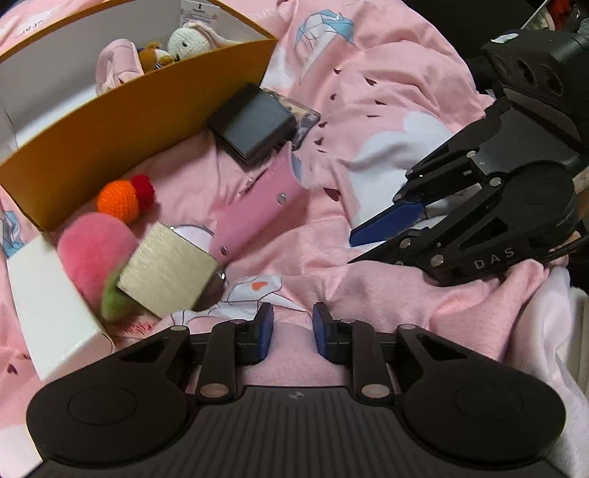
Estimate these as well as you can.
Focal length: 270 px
**Question:** Camera-wise, the pink bed near <387, 88> or the crocheted orange ball near <118, 199>, which is closer?
**Answer:** the crocheted orange ball

**Question:** is the orange cardboard box near <140, 110> more distant from the lens than point <270, 14>
**Answer:** no

**Question:** Checking: how far is point <113, 203> from my camera right now?
**Answer:** about 19.1 centimeters

**Question:** I want to know how far point <448, 361> is from the camera.
**Answer:** about 6.4 centimeters

**Question:** Tell me if point <431, 293> is farther away than point <284, 117>.
**Answer:** no

**Question:** Identify whichever of point <94, 314> and point <346, 356> lies farther from the camera.
**Answer:** point <94, 314>

**Question:** what is distance between point <346, 356> and the orange cardboard box near <140, 110>
**Answer:** about 23.8 centimeters

